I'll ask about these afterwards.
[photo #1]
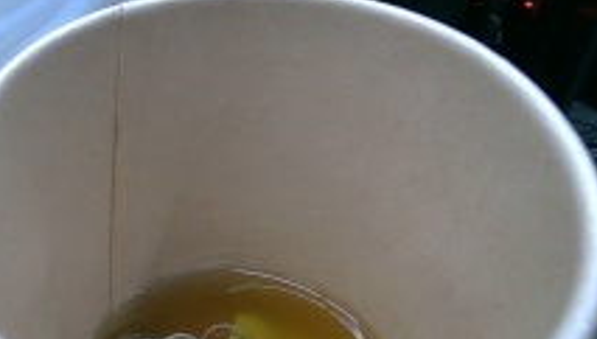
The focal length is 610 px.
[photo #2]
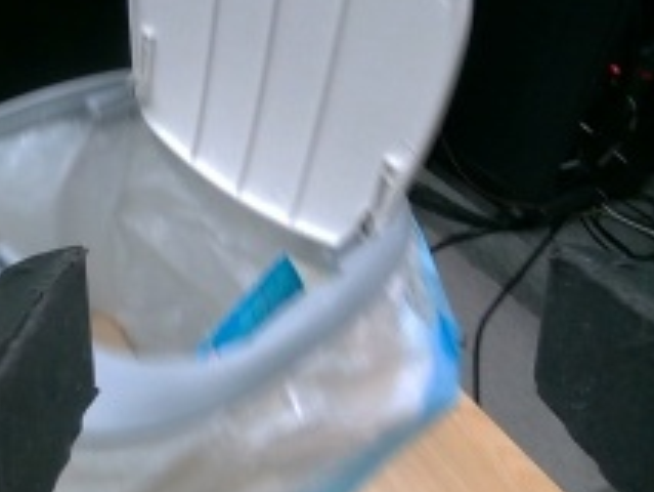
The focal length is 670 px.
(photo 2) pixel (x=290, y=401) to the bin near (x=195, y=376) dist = 3cm.
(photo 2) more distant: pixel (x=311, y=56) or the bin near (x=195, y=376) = Pixel (x=311, y=56).
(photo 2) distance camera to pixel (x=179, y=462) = 20cm.
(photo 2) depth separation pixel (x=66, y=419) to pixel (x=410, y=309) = 18cm.
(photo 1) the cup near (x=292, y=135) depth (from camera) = 11cm.
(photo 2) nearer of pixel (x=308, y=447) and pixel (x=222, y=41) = Pixel (x=308, y=447).
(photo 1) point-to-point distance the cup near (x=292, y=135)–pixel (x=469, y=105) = 3cm.
